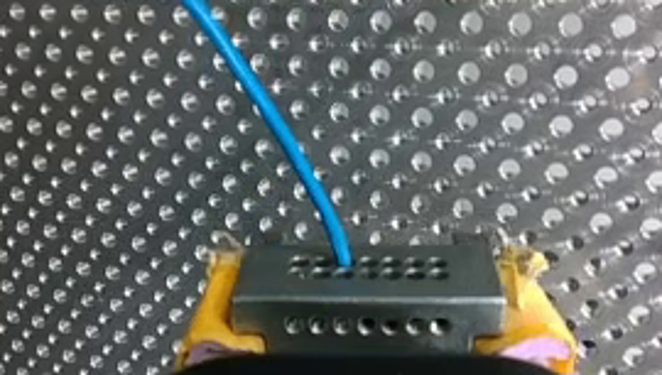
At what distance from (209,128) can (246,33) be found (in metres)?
0.053

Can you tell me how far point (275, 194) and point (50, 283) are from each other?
169 millimetres

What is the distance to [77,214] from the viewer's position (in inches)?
16.62

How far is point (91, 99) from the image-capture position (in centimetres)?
39.8

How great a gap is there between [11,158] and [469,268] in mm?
376

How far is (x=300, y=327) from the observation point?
115 millimetres

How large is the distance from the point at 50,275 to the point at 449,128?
10.30 inches

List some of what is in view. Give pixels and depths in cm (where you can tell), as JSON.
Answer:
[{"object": "blue cable", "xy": [258, 99]}, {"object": "grey connector", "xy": [364, 278], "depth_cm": 11.8}]

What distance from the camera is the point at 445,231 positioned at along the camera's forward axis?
340 mm

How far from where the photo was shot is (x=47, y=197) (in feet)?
1.419

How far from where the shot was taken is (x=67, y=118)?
406 mm

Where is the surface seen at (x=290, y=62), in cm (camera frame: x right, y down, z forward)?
(-1.9, -5.8, 34.7)

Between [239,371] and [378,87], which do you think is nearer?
[239,371]

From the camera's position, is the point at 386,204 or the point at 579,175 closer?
the point at 579,175

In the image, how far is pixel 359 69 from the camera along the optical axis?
0.335m

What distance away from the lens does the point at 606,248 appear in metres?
0.312

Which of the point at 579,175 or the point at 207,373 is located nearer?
the point at 207,373

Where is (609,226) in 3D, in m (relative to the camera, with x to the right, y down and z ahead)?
(0.119, 0.017, 0.310)
